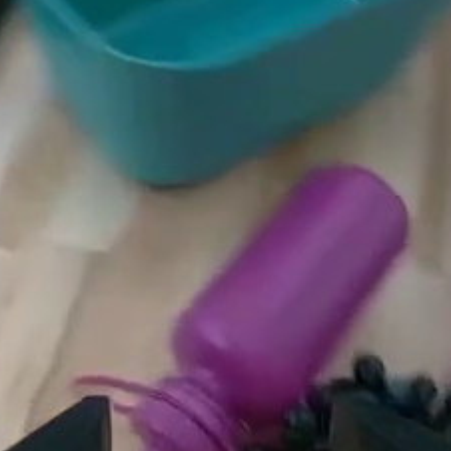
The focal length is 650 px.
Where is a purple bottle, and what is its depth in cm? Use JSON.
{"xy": [292, 310], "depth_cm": 30.5}
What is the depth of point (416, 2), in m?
0.359
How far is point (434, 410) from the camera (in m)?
0.323
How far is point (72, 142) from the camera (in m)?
0.430
